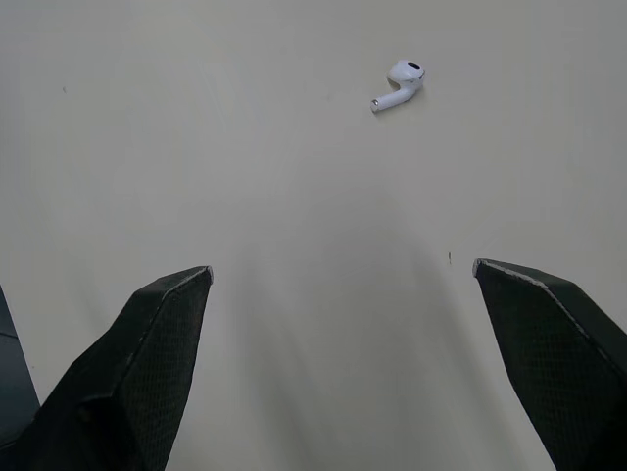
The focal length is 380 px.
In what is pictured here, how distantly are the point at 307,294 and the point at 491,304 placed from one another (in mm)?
91

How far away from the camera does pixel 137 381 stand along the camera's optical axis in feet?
0.20

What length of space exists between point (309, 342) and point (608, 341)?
0.12 meters

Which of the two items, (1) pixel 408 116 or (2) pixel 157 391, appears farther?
(1) pixel 408 116

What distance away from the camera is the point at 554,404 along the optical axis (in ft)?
0.23

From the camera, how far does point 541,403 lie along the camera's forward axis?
7.3 cm

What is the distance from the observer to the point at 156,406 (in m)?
0.07

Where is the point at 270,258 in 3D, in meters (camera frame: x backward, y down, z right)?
(-0.173, 0.009, -0.020)

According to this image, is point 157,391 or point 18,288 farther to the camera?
point 18,288

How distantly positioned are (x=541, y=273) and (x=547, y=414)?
1.11 inches

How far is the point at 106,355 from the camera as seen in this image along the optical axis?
60 mm

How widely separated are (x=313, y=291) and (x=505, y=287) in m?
0.10

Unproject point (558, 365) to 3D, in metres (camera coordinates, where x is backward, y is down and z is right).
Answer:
(-0.068, 0.023, 0.044)

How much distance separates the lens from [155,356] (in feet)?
0.22

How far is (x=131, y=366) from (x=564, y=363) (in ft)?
0.24

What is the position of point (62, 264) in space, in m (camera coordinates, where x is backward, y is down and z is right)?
(-0.166, 0.011, -0.111)

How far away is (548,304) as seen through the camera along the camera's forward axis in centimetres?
7.1

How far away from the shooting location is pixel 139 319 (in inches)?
2.64

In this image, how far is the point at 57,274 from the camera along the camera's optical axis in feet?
0.54

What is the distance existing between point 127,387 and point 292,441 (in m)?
0.12

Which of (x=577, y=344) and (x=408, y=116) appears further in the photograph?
(x=408, y=116)
